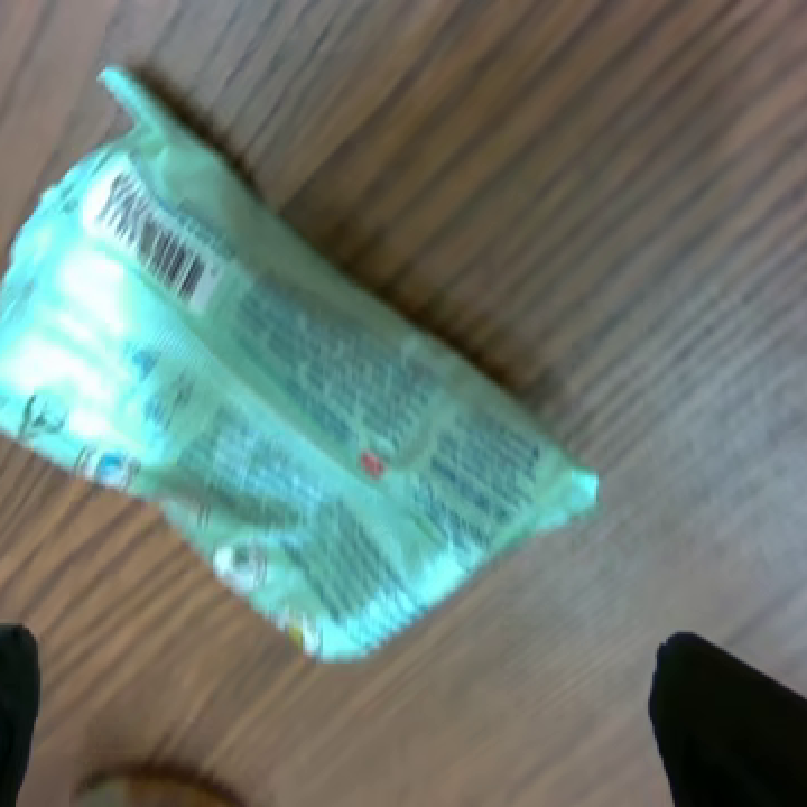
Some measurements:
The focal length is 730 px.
Query: Could you tell me the width of the teal packet? Tell me briefly.
Result: About 6 cm.
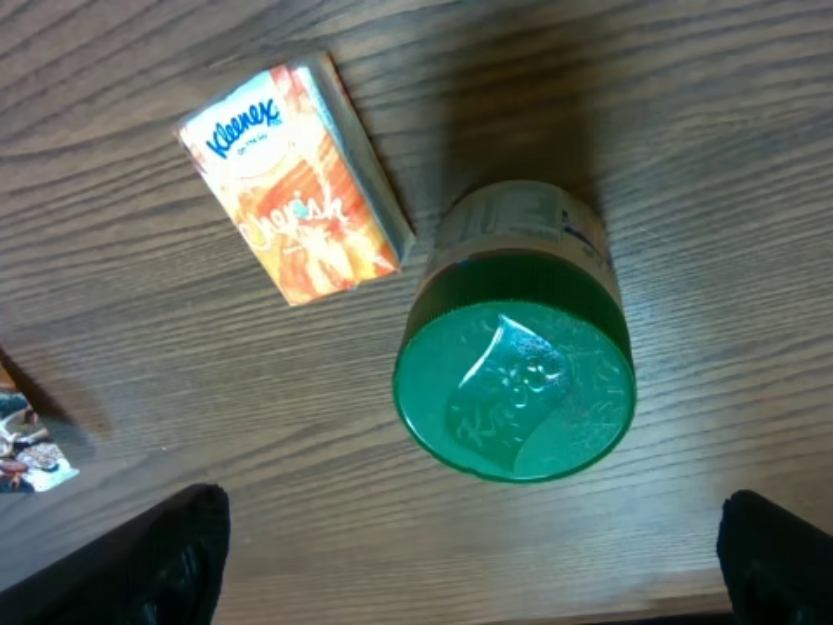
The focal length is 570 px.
Query: Could you tell me the width of the green-lidded container? Tell me briefly.
Result: About 6 cm.
